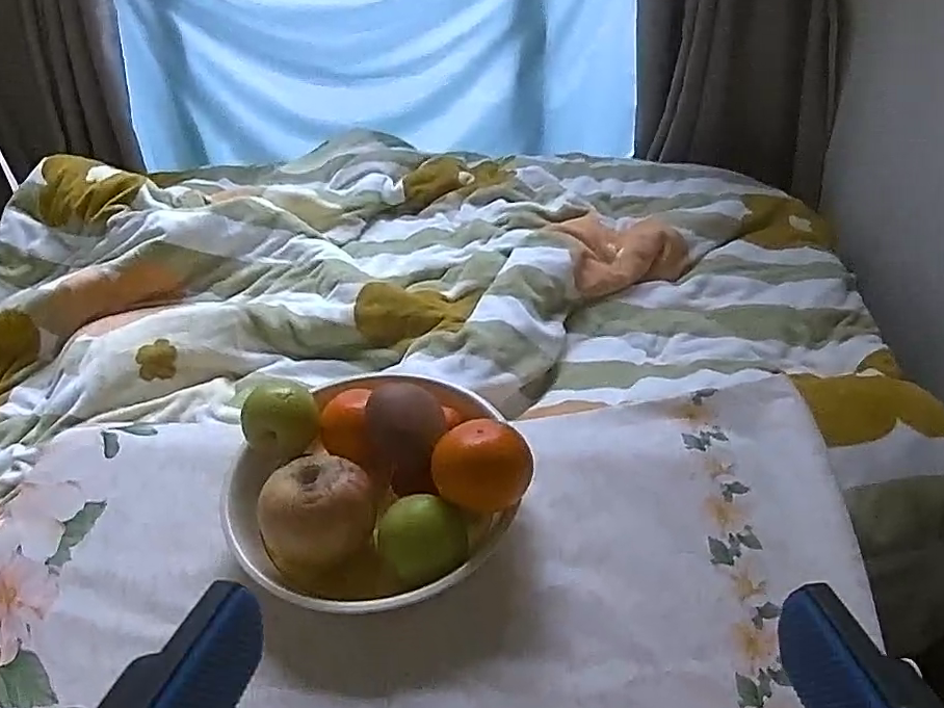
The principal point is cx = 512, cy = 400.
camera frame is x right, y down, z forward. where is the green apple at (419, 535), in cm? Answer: -5.4, 6.9, 35.2
